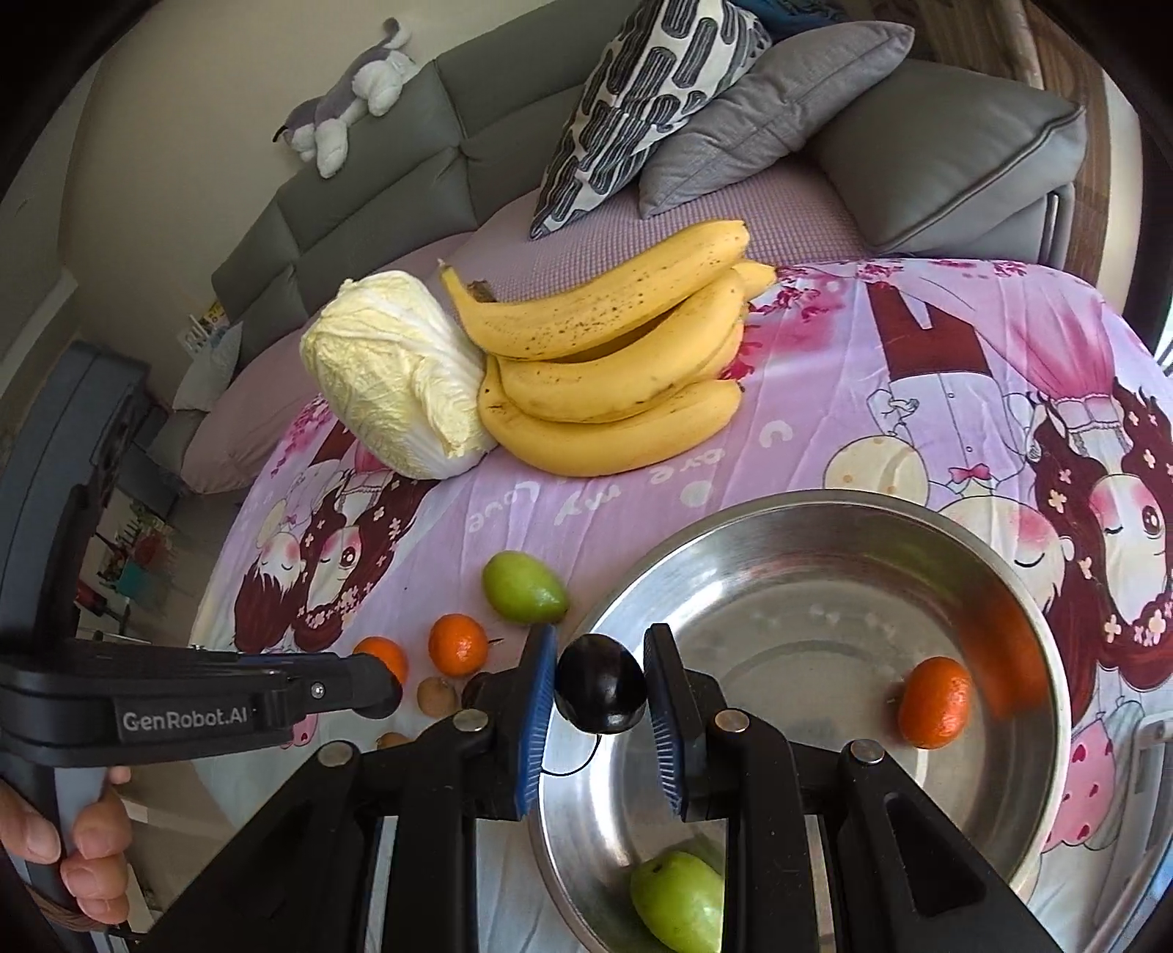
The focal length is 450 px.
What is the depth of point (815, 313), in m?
0.284
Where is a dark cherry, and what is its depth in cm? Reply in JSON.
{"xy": [600, 690], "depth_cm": 10.9}
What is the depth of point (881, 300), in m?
0.263
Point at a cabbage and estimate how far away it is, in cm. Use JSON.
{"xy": [396, 369], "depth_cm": 23.6}
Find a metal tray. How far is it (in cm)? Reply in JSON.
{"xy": [808, 600], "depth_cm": 19.5}
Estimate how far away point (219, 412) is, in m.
1.194
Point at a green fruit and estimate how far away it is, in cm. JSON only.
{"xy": [523, 587], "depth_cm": 23.5}
